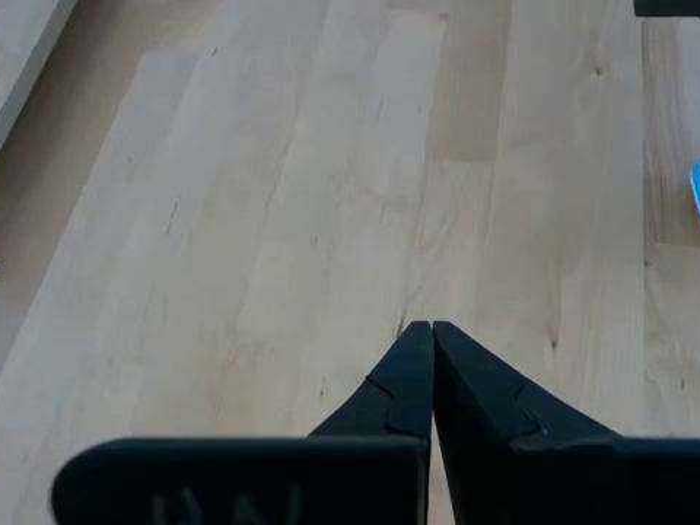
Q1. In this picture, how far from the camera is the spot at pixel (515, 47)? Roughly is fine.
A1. 0.35 m.

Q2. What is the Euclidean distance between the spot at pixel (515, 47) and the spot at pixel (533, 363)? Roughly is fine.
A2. 0.24 m.

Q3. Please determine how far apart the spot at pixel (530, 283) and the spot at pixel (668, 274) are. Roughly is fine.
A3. 0.08 m.

